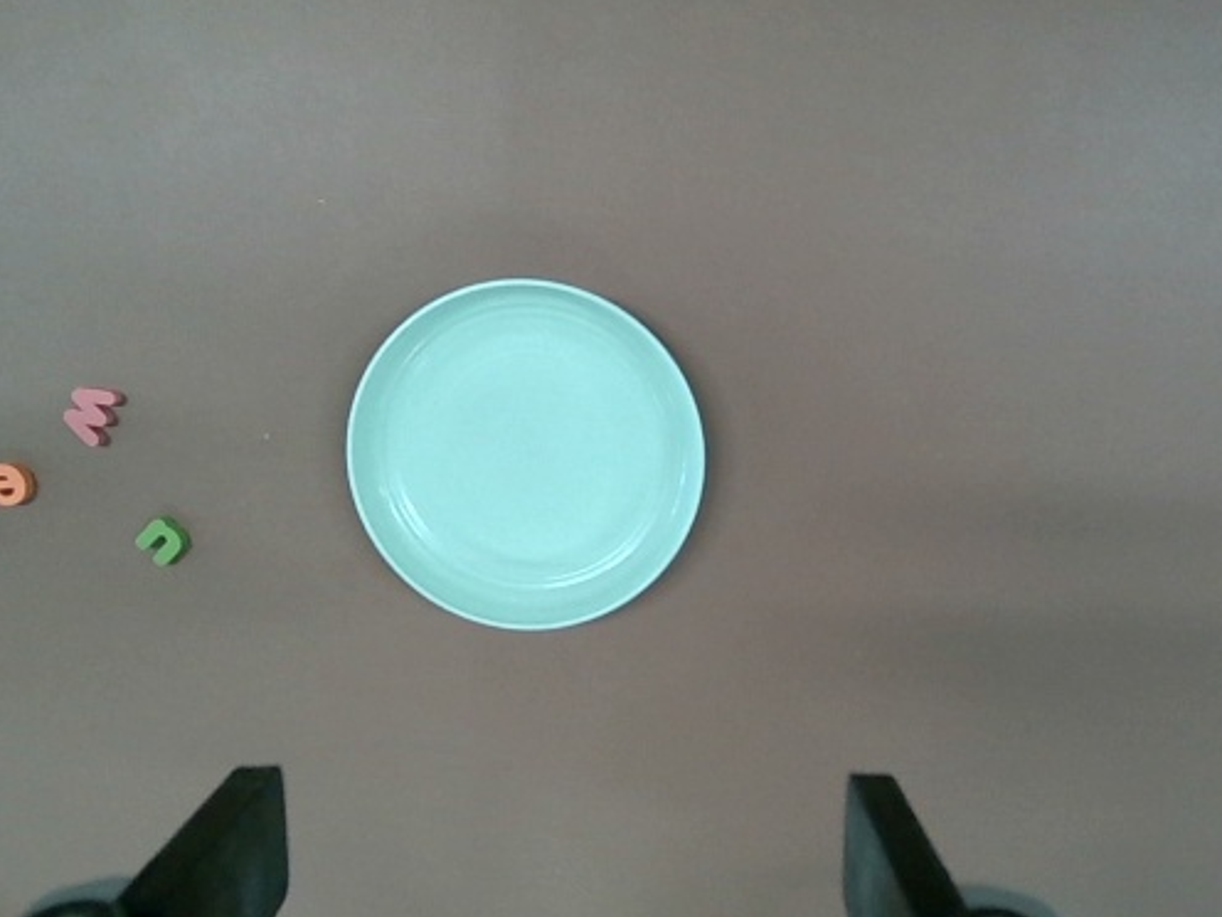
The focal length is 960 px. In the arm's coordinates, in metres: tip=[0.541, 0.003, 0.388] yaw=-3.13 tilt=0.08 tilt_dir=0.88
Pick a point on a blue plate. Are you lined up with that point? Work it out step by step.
Blue plate: at (523, 430)
Going straight down, the gripper lands at: (643, 437)
Gap right in the picture ≈ -0.068 m
Gap up in the picture ≈ 0.004 m
Picture right, in the arm's axes = (cos(yaw), sin(yaw)) = (cos(-3.13), sin(-3.13)) = (-1.000, -0.012)
Picture up, in the arm's axes = (-sin(yaw), cos(yaw)) = (0.012, -1.000)
Move = gap right × picture right + gap up × picture up = -0.068 × (-1.000, -0.012) + 0.004 × (0.012, -1.000) = (0.068, -0.003) m
New position = tip + move = (0.541, 0.003) + (0.068, -0.003) = (0.609, 0.000) m
Length of the move = √(0.068² + (-0.003)²) = 0.068 m
Lined up (within 0.02 m)? 0.068 ≥ 0.02, so no
